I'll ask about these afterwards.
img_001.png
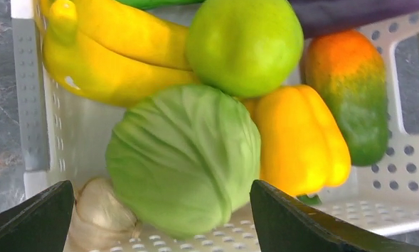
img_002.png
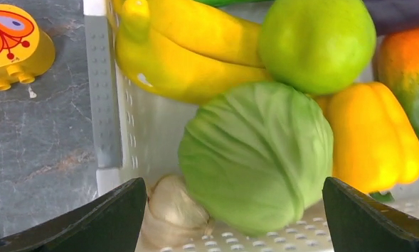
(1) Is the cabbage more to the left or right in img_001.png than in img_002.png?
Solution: left
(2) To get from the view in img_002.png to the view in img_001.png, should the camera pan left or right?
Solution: right
